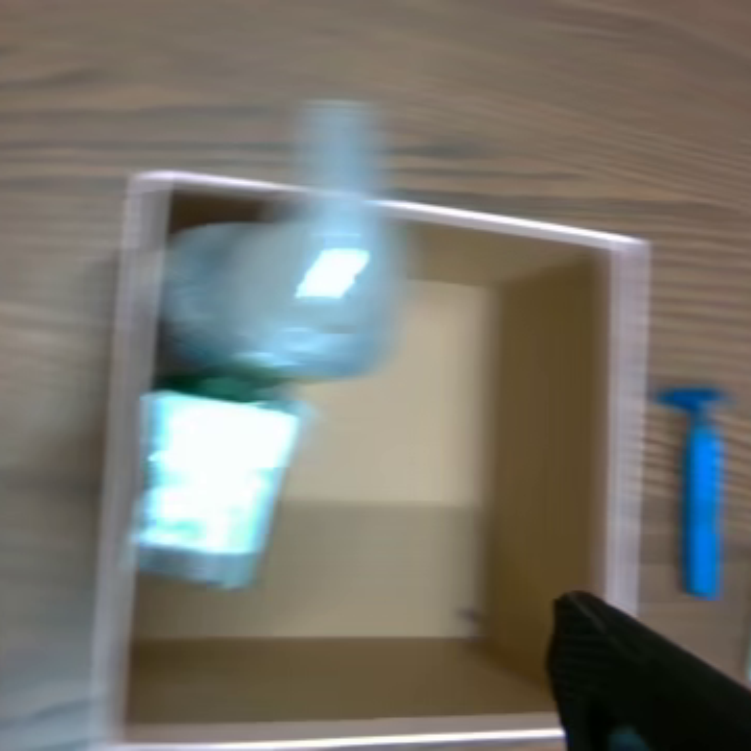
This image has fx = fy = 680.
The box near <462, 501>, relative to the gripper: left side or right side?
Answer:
Right for the box near <462, 501>.
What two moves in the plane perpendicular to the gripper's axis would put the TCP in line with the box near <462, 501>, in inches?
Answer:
You'd move 3.7in to the right and 5.4in down.
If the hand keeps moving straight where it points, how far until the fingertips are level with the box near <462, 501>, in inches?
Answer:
Around 8.4in to go.
